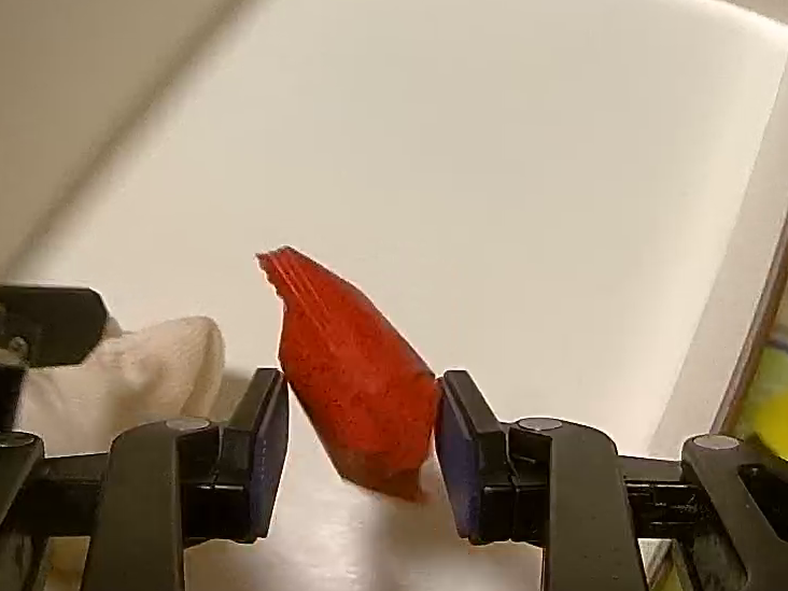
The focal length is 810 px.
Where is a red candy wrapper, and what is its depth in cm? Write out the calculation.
Position in the image: (367, 392)
Edge pixels: (299, 399), (406, 341)
Apparent span = sqrt((406 - 299)^2 + (399 - 341)^2) = 122 px
Actual span ≈ 2.0 cm
Depth = focal length * actual span / apparent span = 810 * 2.0 / 122 = 13.3 cm
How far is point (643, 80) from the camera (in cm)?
30.8
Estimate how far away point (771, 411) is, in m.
0.214
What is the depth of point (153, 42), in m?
0.321
